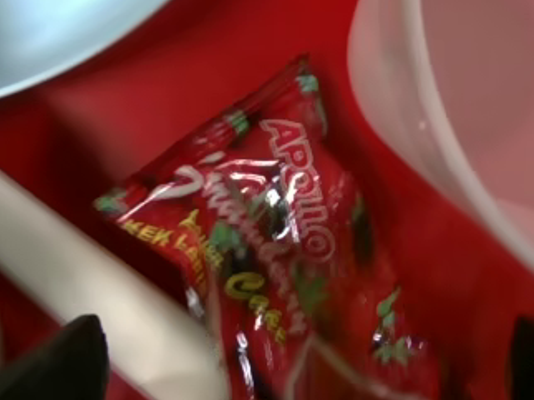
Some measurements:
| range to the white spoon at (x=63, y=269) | 0.117 meters |
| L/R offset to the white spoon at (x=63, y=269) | left: 0.054 meters |
